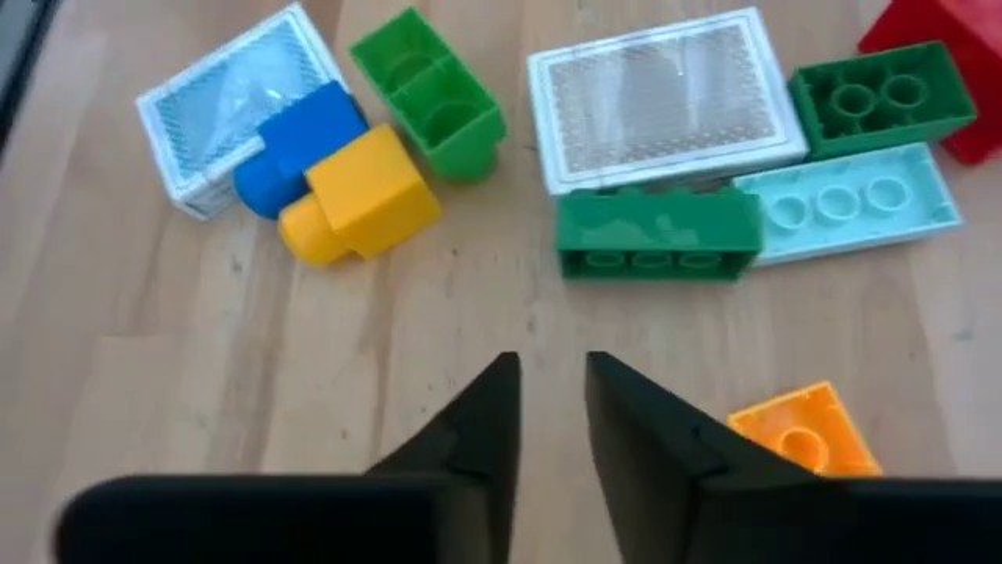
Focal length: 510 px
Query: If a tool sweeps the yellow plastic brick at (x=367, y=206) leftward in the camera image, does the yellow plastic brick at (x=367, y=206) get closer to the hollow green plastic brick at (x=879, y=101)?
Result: no
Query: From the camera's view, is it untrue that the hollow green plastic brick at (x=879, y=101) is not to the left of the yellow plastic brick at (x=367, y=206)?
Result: no
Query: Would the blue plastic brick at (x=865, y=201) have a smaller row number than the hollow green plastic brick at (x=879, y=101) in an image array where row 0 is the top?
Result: no
